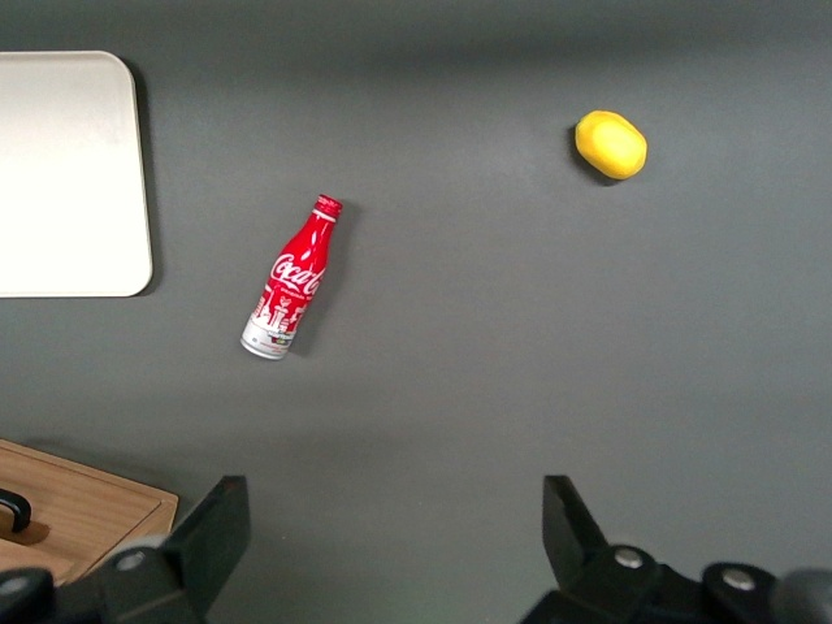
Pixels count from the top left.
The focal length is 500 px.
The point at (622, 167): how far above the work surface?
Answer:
0.033 metres
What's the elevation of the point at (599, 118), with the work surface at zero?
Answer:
0.030 metres
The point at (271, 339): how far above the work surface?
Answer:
0.039 metres
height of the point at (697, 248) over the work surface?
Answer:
0.000 metres
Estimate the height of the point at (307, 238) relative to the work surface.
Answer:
0.044 metres
